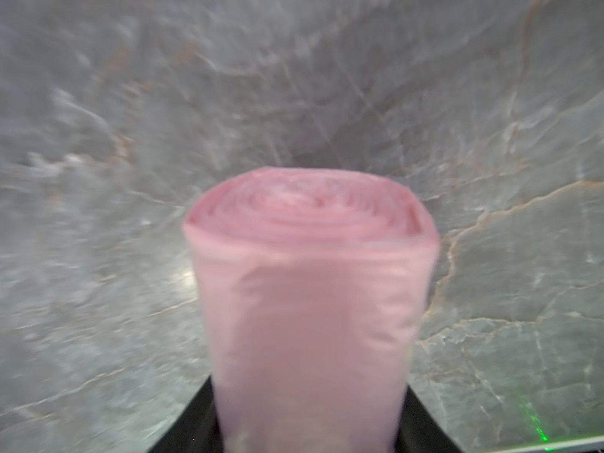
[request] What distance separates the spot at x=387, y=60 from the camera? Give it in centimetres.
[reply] 8.0 cm
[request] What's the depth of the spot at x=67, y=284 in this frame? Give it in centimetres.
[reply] 10.9 cm
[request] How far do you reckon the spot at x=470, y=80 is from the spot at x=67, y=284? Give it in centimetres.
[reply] 17.3 cm
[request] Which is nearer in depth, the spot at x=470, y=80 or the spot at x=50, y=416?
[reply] the spot at x=470, y=80
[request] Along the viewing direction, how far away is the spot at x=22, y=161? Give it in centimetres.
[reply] 9.1 cm
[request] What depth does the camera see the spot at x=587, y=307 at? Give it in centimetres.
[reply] 11.4 cm
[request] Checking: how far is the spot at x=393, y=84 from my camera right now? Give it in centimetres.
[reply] 8.3 cm
